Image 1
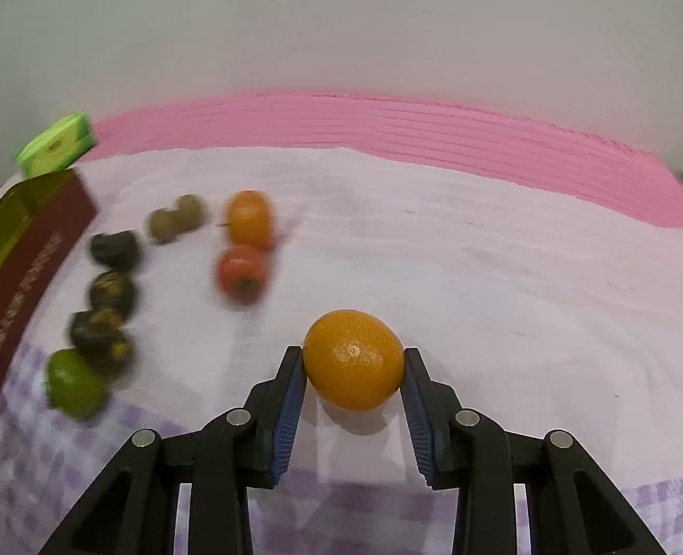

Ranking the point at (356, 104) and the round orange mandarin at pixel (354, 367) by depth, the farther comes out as the point at (356, 104).
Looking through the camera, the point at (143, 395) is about 141 mm away.
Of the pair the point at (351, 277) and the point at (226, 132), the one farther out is the point at (226, 132).
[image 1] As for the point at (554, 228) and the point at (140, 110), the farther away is the point at (140, 110).
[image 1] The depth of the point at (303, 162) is 266 mm.
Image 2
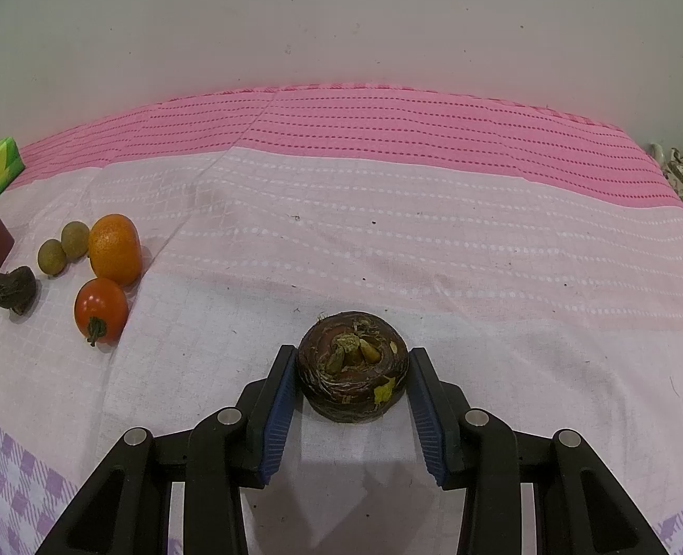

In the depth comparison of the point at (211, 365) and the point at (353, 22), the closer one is the point at (211, 365).
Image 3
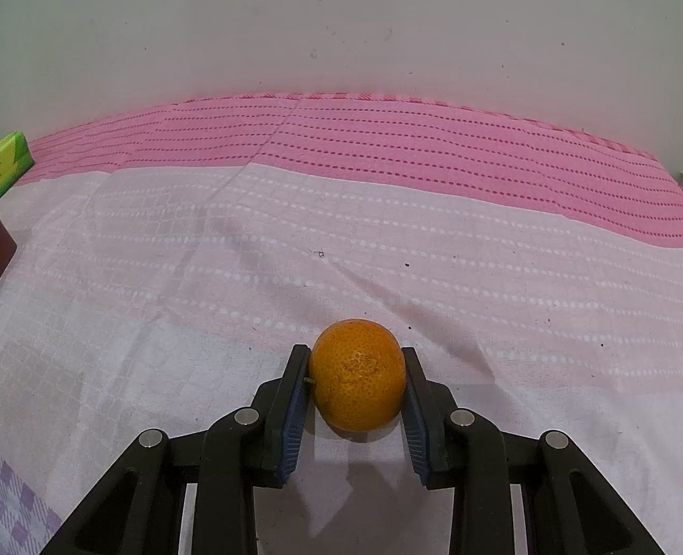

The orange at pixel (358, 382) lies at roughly 91 mm from the camera.
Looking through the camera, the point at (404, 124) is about 255 mm away.
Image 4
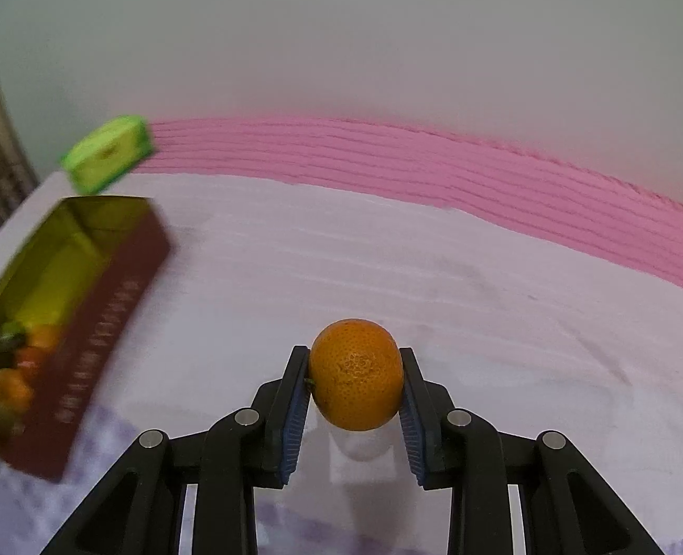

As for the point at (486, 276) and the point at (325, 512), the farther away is the point at (486, 276).
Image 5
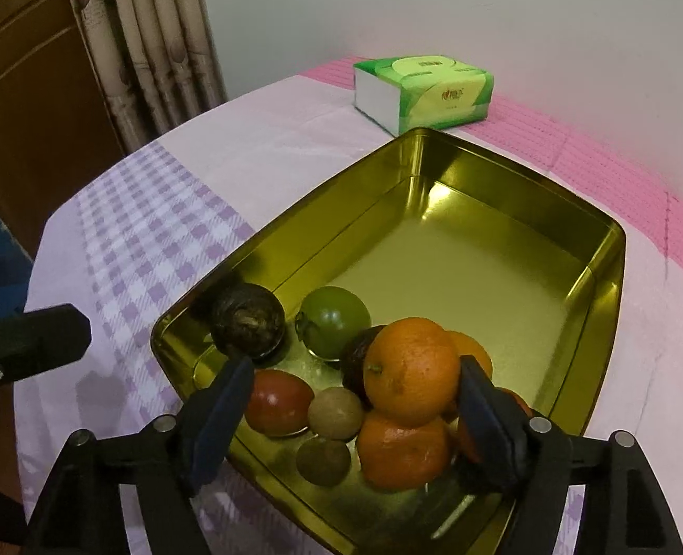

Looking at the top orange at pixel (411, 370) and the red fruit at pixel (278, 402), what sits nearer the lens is the top orange.
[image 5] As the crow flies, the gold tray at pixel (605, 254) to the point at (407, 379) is 179 mm.
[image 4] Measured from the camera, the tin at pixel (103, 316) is 181 mm away.
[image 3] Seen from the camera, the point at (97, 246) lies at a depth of 173 mm.
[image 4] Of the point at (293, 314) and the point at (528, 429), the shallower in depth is the point at (528, 429).
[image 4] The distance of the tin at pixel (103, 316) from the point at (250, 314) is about 110 mm.
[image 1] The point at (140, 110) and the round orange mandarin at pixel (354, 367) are 570 mm apart.
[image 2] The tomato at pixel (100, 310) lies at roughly 116 mm from the camera.
